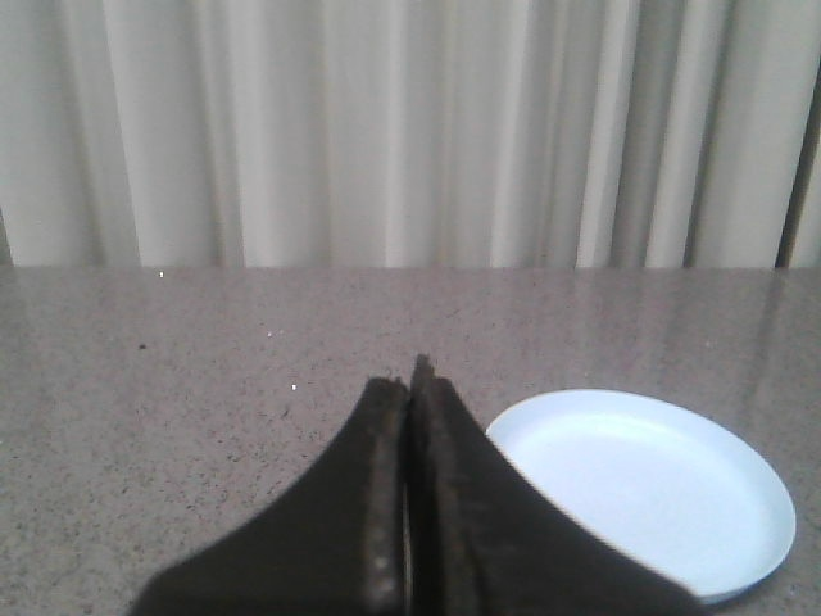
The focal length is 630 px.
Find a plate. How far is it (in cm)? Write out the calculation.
Position in the image: (642, 488)
Endpoints: (530, 398), (784, 560)
Apparent size = √((784 − 530)² + (560 − 398)²) = 301 px
Physical size ≈ 18.6 cm
Depth = focal length × physical size ÷ apparent size = 630 × 18.6 ÷ 301 = 38.9 cm
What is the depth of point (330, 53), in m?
0.70
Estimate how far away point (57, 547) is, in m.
0.36
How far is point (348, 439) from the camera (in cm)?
9.4
